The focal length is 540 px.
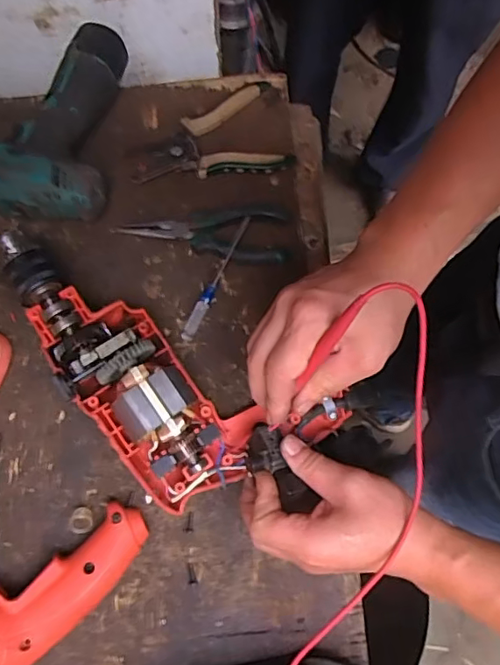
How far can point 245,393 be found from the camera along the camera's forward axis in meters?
0.471

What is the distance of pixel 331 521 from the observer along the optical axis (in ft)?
1.154

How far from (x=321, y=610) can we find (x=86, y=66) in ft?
1.726

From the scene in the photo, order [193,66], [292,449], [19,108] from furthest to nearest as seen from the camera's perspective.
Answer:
[193,66], [19,108], [292,449]

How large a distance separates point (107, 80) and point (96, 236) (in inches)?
5.99

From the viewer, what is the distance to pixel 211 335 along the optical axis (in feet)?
1.591

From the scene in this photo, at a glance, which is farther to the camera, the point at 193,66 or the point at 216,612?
the point at 193,66

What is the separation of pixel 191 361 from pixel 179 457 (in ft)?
0.307

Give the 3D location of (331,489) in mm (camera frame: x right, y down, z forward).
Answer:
(55, 108, 366)

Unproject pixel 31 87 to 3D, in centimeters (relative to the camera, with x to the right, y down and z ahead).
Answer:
(-25.9, -28.9, 65.0)

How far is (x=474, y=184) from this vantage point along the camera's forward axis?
1.116ft

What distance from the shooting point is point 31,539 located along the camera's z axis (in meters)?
0.429

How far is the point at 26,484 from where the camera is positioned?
44.3cm

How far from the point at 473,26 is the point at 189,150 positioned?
59.3 cm

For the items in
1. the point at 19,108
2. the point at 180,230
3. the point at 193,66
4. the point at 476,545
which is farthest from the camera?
the point at 193,66

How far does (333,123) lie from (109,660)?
4.583 ft

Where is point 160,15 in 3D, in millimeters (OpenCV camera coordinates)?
(-92, -325, 570)

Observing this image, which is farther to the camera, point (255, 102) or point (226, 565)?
point (255, 102)

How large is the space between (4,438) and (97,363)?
116 mm

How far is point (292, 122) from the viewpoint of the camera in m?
0.566

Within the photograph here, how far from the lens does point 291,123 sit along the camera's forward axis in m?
0.565

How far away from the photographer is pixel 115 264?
0.506m

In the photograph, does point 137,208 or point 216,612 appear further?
point 137,208
